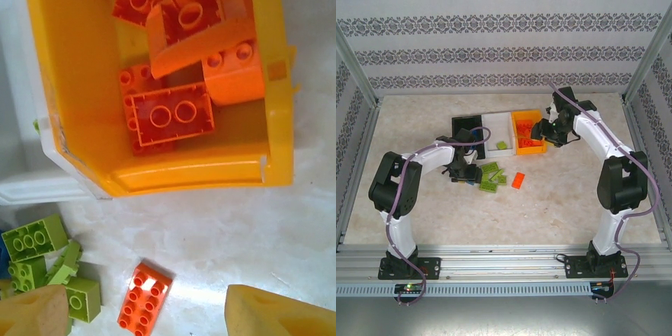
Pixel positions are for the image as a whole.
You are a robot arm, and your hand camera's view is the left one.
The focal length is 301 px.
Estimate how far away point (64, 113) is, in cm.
16.7
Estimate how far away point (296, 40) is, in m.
0.177
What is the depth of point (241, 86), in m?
0.174
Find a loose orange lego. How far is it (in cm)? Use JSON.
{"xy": [145, 300], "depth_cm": 25.2}
